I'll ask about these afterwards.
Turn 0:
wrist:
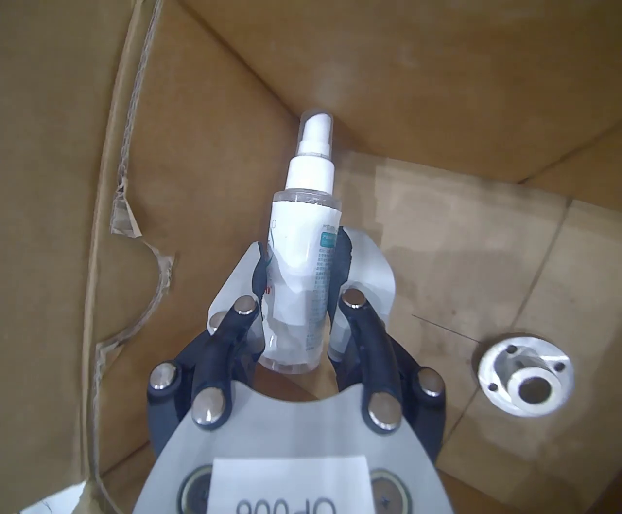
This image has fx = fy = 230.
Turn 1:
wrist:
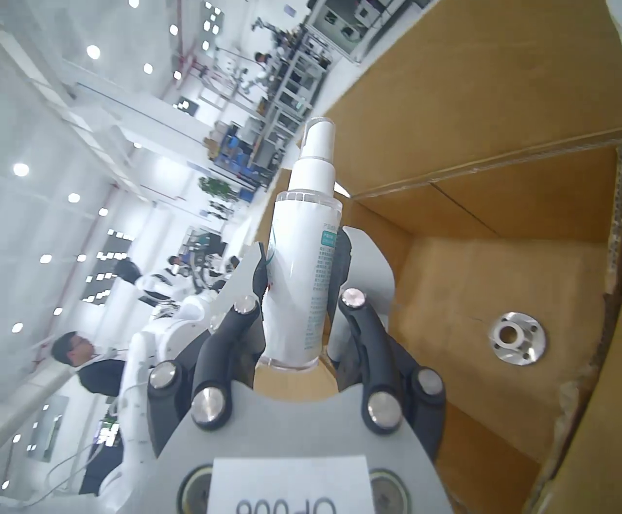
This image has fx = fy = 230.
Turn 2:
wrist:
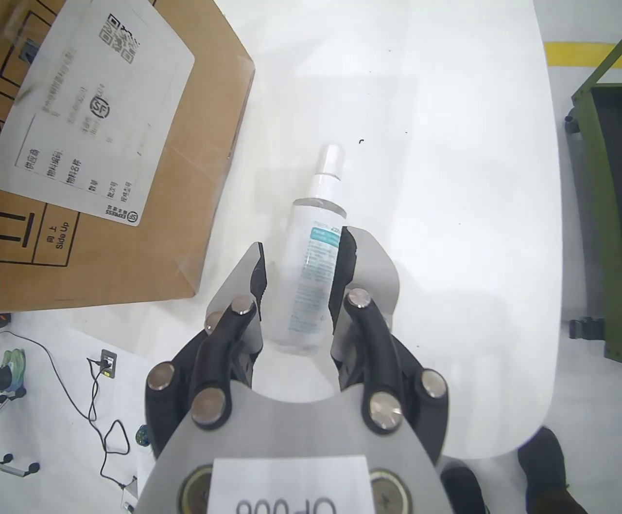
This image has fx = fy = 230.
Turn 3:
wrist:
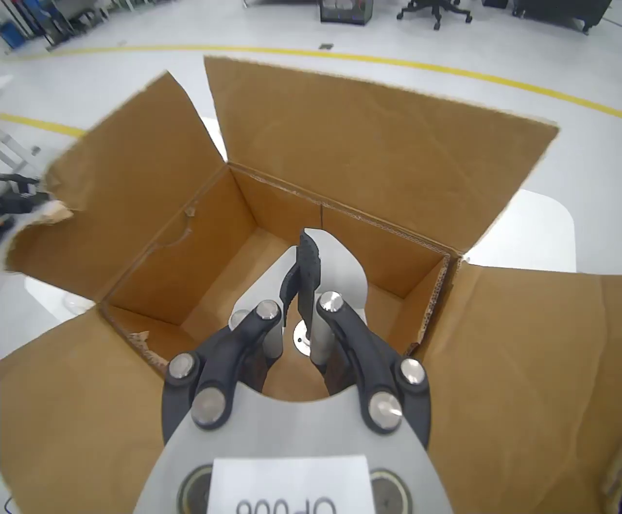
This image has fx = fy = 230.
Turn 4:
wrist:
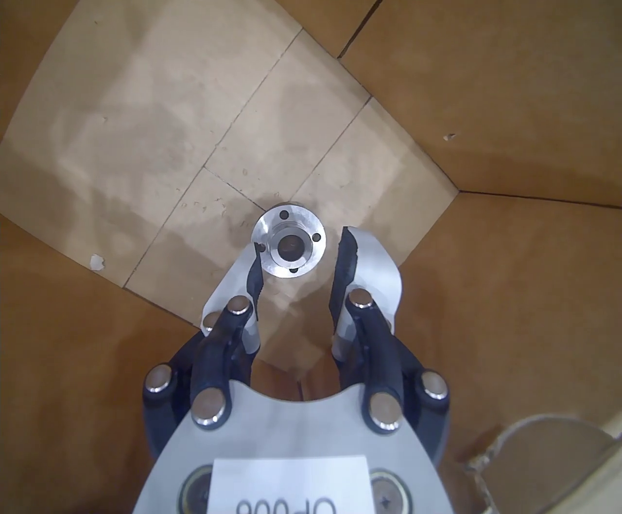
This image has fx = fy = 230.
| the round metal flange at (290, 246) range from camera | 0.169 metres |
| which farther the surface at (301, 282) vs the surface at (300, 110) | the surface at (301, 282) |
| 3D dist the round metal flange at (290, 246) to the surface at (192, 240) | 0.070 metres |
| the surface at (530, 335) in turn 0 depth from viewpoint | 0.145 metres |
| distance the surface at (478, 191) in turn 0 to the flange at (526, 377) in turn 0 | 0.128 metres |
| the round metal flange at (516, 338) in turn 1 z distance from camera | 0.236 metres |
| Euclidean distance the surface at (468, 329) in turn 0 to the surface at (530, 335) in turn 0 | 0.039 metres |
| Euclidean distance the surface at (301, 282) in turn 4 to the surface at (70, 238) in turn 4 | 0.169 metres |
